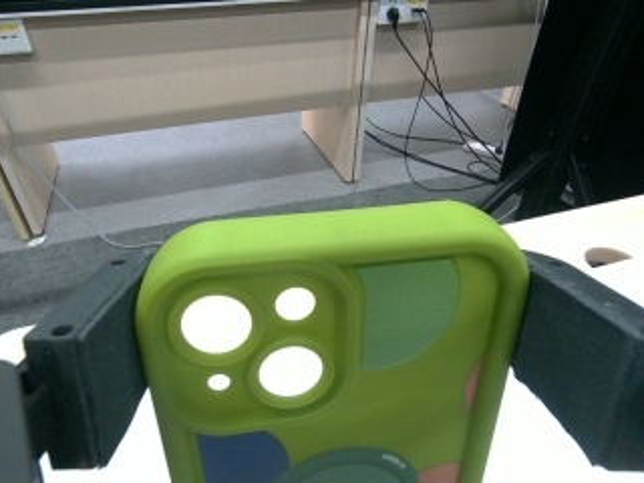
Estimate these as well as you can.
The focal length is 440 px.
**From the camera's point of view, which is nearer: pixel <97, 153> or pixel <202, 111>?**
Pixel <202, 111>

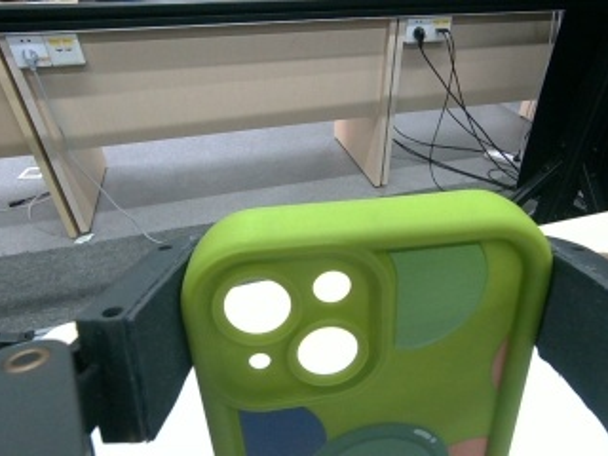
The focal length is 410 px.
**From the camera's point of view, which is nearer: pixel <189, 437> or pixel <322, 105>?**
Pixel <189, 437>

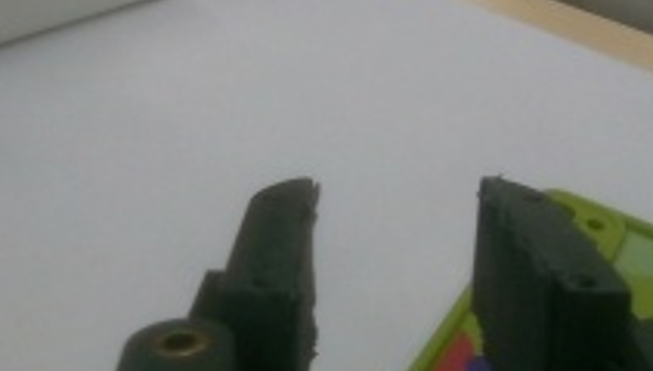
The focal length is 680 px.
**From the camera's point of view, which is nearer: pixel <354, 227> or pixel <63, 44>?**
Pixel <354, 227>

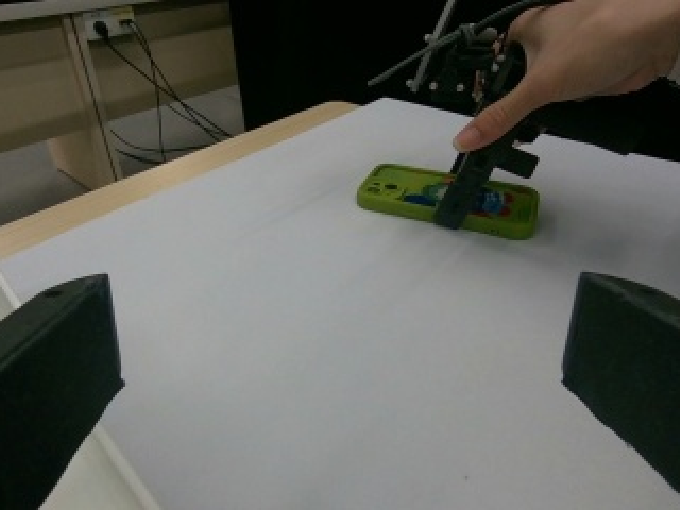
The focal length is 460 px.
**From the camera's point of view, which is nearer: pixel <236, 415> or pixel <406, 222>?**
Pixel <236, 415>

